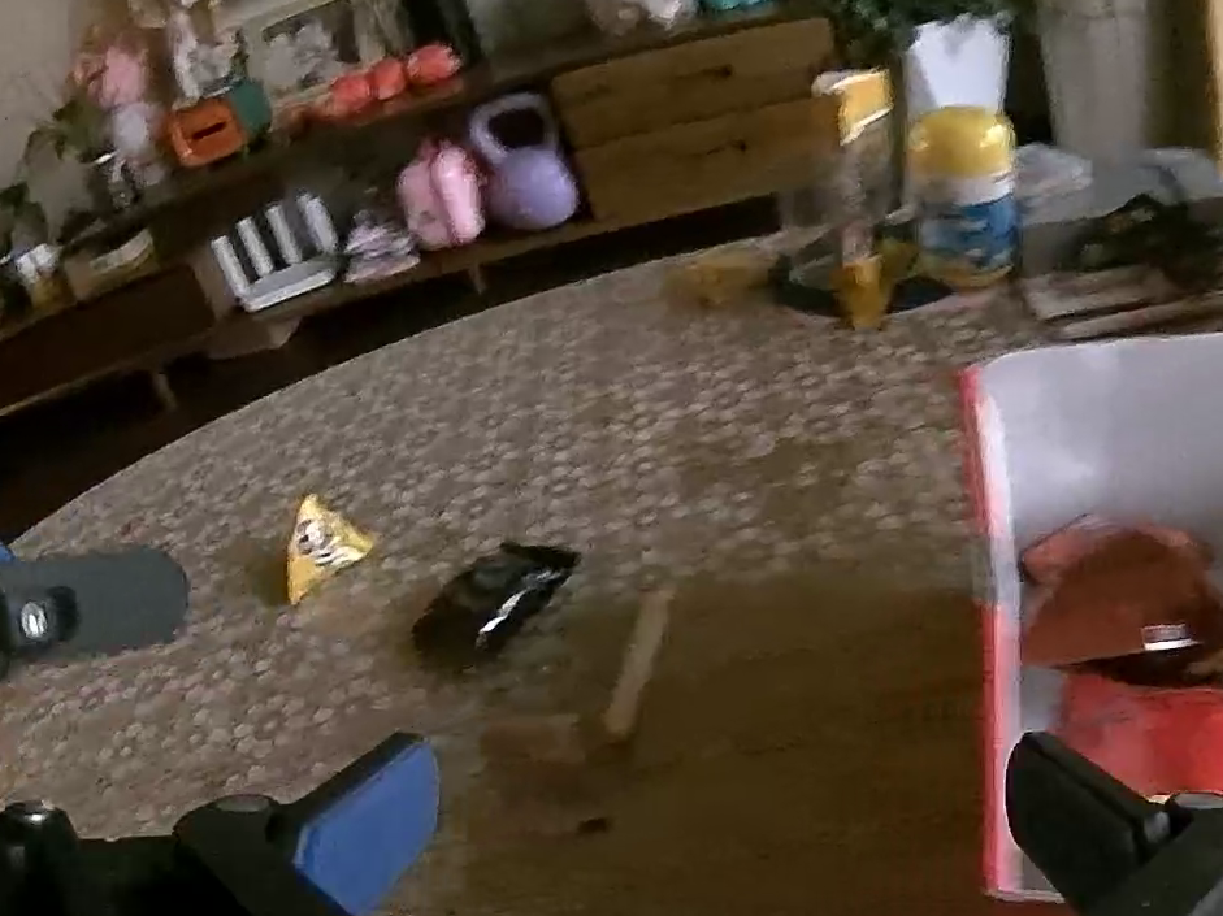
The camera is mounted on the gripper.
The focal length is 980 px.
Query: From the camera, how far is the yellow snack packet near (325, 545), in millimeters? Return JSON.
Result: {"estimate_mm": 497}
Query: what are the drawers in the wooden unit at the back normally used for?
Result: they're used for storing household things out of sight.
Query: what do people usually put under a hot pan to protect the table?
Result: a trivet or heat mat
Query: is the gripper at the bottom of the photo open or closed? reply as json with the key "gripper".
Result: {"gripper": "open"}
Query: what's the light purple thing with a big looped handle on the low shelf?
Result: a kettlebell
